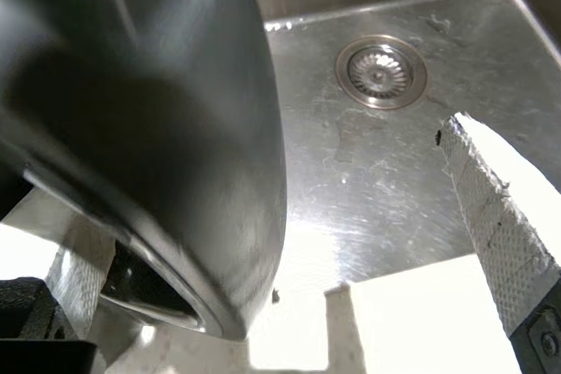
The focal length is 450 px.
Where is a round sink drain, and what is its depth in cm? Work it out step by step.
Location: (379, 65)
Opposite edges: (336, 72), (425, 72)
Span in the image = 425 − 336 = 89 px
Real span ≈ 11.7 cm
Depth = focal length × real span / span in the image = 450 × 11.7 / 89 = 59.2 cm
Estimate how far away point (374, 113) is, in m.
0.552
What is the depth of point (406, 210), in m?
0.496
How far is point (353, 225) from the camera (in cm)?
48.9
